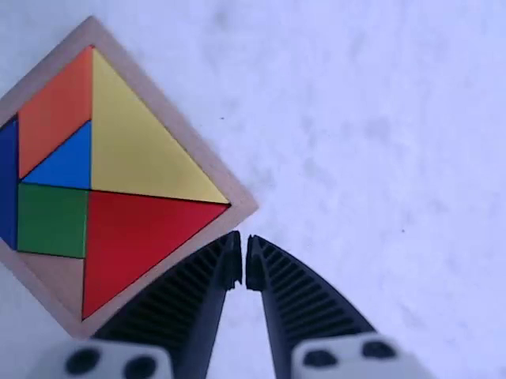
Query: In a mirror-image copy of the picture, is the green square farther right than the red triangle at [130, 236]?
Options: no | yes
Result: yes
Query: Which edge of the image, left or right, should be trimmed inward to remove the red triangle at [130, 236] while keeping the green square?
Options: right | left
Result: right
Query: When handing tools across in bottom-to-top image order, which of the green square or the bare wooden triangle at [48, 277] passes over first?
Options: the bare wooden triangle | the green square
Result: the bare wooden triangle
